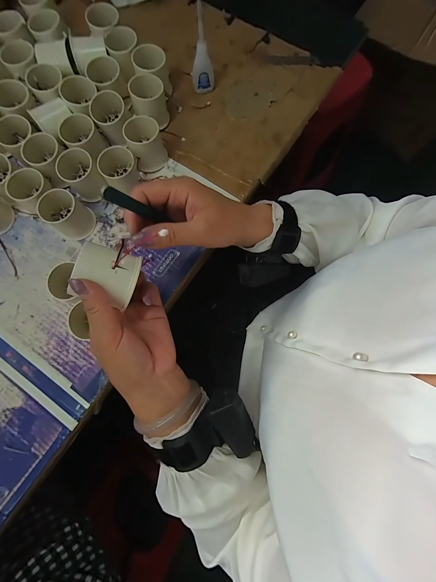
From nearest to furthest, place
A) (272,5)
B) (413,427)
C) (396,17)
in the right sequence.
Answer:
(413,427) → (272,5) → (396,17)

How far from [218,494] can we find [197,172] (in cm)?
41.1

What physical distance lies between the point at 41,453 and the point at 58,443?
0.89 inches

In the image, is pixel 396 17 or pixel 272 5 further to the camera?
pixel 396 17

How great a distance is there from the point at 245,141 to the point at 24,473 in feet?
1.838

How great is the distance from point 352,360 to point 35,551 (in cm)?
62.8

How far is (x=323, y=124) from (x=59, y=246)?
1.286 m

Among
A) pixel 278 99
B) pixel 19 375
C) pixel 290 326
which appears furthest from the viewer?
pixel 278 99

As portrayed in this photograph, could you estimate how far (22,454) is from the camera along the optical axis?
0.309 metres

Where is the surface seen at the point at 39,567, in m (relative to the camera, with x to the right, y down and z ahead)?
(-0.305, 0.471, 0.410)

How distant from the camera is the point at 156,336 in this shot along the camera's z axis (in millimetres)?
237

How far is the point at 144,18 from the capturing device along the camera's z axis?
440 mm

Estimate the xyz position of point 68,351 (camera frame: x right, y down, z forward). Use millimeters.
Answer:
(-206, 84, 333)

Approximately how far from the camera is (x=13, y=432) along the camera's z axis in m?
0.314

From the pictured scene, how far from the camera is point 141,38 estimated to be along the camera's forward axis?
1.468ft

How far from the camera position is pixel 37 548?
424 mm

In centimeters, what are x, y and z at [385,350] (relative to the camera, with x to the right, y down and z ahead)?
(12.7, 4.5, 18.3)

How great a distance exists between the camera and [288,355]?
246mm

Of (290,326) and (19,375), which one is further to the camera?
(19,375)

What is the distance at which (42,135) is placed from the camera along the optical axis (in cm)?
34.6

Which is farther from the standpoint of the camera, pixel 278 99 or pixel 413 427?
pixel 278 99

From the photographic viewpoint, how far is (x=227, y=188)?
373 mm

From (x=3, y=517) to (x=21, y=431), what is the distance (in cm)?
9.4
